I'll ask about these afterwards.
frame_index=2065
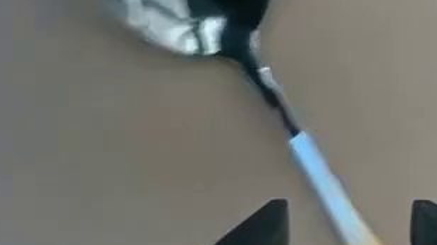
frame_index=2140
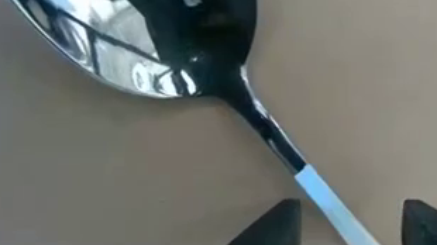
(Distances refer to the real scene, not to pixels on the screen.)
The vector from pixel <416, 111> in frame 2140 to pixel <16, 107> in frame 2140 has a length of 10.5 centimeters.
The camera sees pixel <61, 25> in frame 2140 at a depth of 10.1 centimeters.
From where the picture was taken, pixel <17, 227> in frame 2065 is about 13.1 centimeters away.
